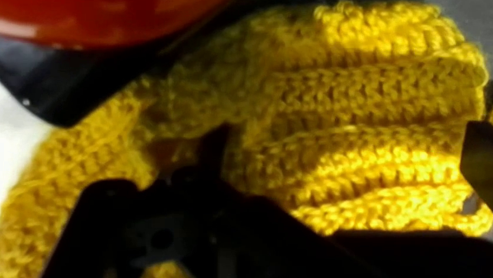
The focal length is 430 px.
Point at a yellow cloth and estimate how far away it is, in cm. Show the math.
Position in the image: (363, 96)
Edges: (21, 173), (485, 104)
Size in pixels = √((485 - 21)² + (173 - 104)²) = 469 px
Actual size ≈ 18.7 cm
Distance from the camera = focal length · actual size / size in pixels = 430 · 18.7 / 469 = 17.1 cm
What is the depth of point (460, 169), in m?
0.164
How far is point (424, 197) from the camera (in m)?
0.173
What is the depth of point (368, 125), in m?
0.168
